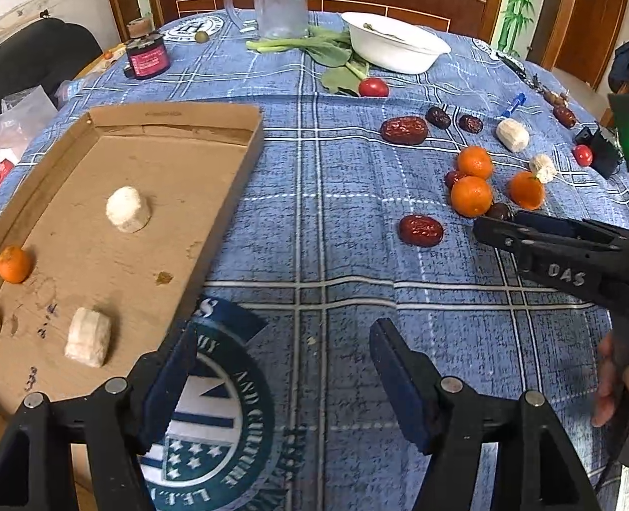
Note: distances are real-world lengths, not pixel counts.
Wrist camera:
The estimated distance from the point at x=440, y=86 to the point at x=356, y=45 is 0.12 m.
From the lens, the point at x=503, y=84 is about 0.37 m away.
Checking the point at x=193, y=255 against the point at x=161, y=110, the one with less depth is the point at x=193, y=255.
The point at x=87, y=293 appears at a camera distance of 0.17 m.
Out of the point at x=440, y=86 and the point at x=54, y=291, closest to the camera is the point at x=54, y=291.
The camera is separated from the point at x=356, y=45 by 0.33 m.
